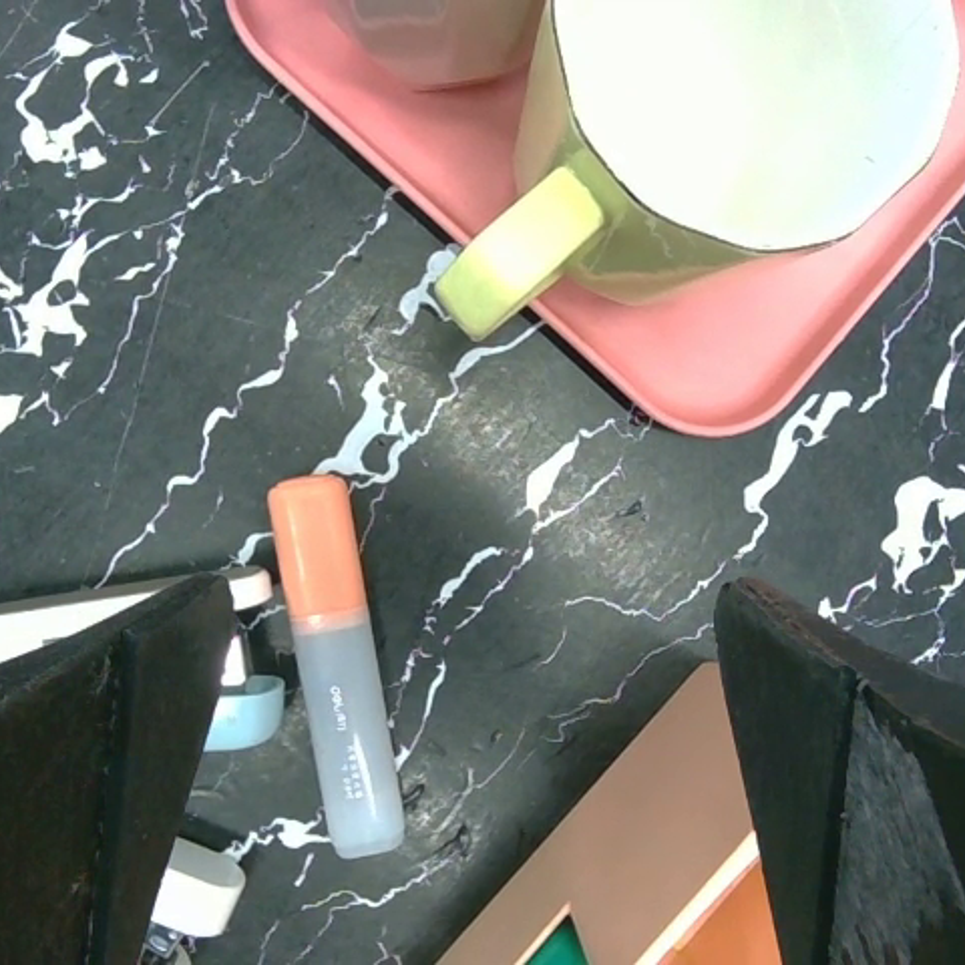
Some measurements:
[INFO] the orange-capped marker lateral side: left
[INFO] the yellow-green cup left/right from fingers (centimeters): 5.4 right
